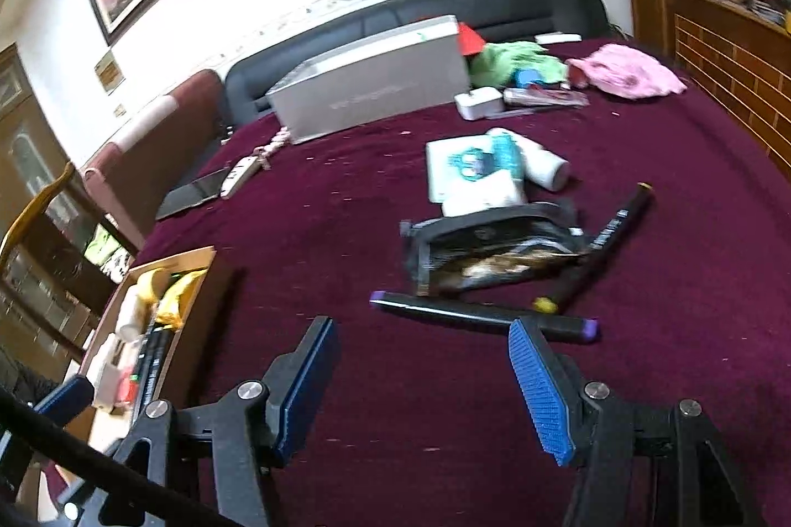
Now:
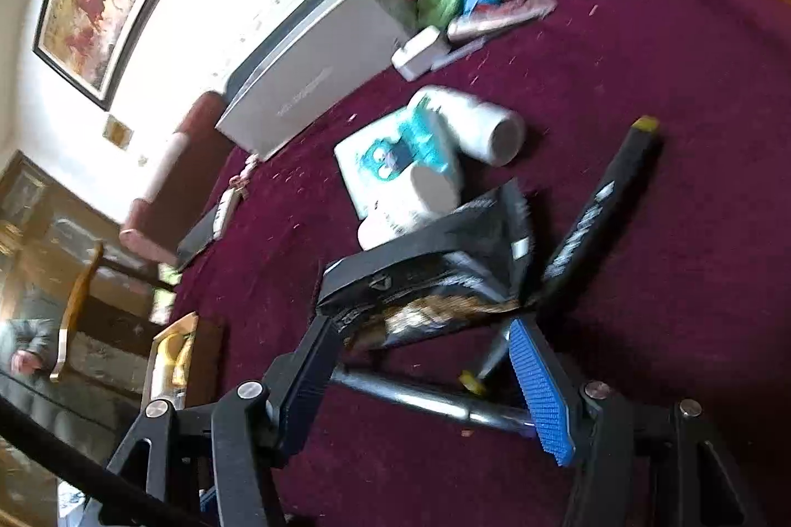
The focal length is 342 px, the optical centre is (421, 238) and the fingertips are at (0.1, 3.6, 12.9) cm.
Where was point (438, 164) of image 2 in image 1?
[515, 177]
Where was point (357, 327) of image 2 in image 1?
[443, 269]
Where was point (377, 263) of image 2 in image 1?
[484, 219]
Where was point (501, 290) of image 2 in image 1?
[570, 249]
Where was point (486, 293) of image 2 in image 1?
[561, 249]
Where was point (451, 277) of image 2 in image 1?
[532, 239]
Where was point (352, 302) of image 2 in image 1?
[454, 245]
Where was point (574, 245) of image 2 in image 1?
[601, 242]
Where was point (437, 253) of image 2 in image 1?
[532, 219]
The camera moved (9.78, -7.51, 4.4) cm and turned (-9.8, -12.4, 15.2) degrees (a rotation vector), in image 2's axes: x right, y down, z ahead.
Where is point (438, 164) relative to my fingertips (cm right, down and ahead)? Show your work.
In image 1: (515, 177)
Lens distortion: small
Corrected for the turn = (515, 177) rotated by (9.8, 12.4, -15.2) degrees = (577, 69)
Parallax in x = 577 − 438 = 139 px
Pixels from centre = 577 − 421 = 156 px
Depth = (focal length × move right − pixels from centre × move ahead) / parallax = (342 × 9.78 − 156 × 4.4) / 139 = (3344.76 − 686.4) / 139 = 2658.36 / 139 = 19.1 cm
Right of the camera = (x − centre x) × depth / focal length = (438 − 421) × 19.1 / 342 = 0.9 cm
Down from the camera = (y − centre y) × depth / focal length = (164 − 238) × 19.1 / 342 = -4.1 cm
Offset = (right, down, depth) − fingertips = (0.9, -4.1, 19.1) − (0.1, 3.6, 12.9) = (0.8, -7.7, 6.2) cm
If I closed now, would that point be between the fingertips? no
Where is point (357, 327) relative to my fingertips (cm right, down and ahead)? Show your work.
In image 1: (443, 269)
Lens distortion: small
Corrected for the turn = (443, 269) rotated by (9.8, 12.4, -15.2) degrees = (519, 194)
Parallax in x = 519 − 357 = 162 px
Pixels from centre = 519 − 421 = 98 px
Depth = (focal length × move right − pixels from centre × move ahead) / parallax = (342 × 9.78 − 98 × 4.4) / 162 = (3344.76 − 431.2) / 162 = 2913.56 / 162 = 18.0 cm
Right of the camera ≈ -3.5 cm
Down from the camera ≈ 4.9 cm
Offset = (right, down, depth) − fingertips = (-3.5, 4.9, 18.0) − (0.1, 3.6, 12.9) = (-3.6, 1.3, 5.1) cm
If I closed now, would that point be between the fingertips? no
